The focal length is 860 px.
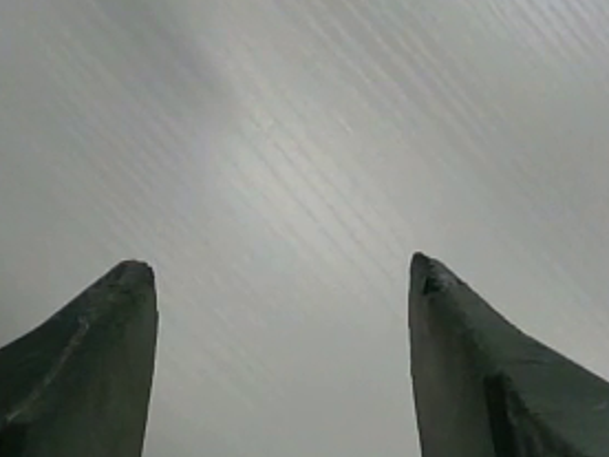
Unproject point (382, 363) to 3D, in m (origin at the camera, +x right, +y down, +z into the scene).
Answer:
(0.025, 0.042, 0.278)

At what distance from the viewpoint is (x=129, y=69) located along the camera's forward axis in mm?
231

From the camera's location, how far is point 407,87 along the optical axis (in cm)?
25.2

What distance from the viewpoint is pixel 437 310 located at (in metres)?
0.121

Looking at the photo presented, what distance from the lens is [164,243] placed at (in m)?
0.248

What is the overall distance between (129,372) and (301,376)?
150mm

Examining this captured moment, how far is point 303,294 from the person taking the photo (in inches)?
10.39

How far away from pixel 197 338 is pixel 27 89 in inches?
3.47

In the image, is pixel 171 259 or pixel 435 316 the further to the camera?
pixel 171 259

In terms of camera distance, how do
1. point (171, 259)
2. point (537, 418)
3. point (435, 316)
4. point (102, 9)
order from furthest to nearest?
point (171, 259), point (102, 9), point (435, 316), point (537, 418)

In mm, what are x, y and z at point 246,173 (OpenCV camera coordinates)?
(-17, -16, 248)

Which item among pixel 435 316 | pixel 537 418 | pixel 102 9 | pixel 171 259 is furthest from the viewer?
pixel 171 259

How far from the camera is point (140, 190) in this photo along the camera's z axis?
0.242m

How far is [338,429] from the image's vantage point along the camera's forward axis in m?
0.281

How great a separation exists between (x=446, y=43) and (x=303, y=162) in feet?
0.180

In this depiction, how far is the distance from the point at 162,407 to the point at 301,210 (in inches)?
2.87

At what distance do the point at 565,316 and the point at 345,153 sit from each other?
0.319 feet

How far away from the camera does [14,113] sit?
0.227m

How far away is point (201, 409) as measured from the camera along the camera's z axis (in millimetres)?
267

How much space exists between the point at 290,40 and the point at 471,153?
0.067m

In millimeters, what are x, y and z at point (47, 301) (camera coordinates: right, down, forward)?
(-73, 21, 245)

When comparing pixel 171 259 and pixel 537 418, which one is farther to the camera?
pixel 171 259
